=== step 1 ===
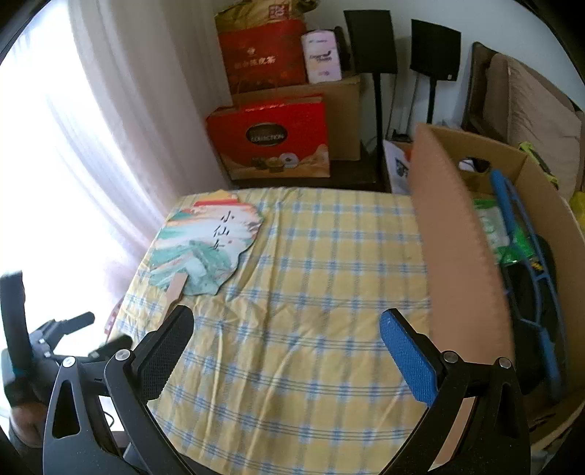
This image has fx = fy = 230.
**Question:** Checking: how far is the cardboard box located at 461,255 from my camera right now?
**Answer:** ~14.5 cm.

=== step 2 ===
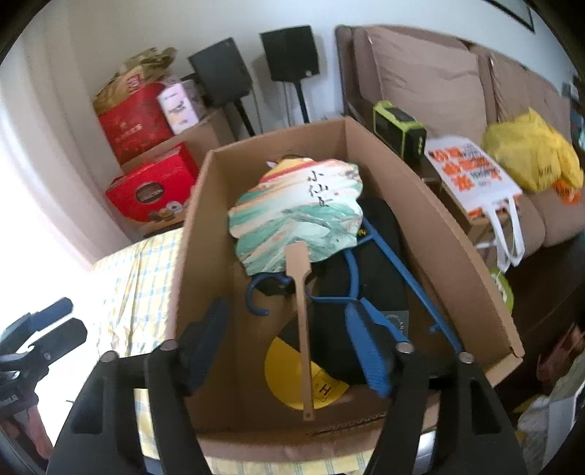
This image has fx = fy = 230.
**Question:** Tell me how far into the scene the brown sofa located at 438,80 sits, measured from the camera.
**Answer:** ~49.3 cm.

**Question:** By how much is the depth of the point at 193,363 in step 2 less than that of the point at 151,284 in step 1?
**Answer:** 21.9 cm.

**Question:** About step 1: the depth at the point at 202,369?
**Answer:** ~20.5 cm.

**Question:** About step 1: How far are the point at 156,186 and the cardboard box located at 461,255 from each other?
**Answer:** ~46.4 cm.

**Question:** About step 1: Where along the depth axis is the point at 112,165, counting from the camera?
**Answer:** ~29.9 cm.

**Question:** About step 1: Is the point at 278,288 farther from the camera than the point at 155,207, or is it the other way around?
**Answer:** The point at 155,207.

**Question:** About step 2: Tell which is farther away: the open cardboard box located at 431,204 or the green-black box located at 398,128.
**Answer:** The green-black box.

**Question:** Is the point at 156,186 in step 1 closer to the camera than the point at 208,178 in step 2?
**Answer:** No.

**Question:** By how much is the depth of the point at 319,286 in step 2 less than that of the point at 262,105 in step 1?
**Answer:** 25.2 cm.

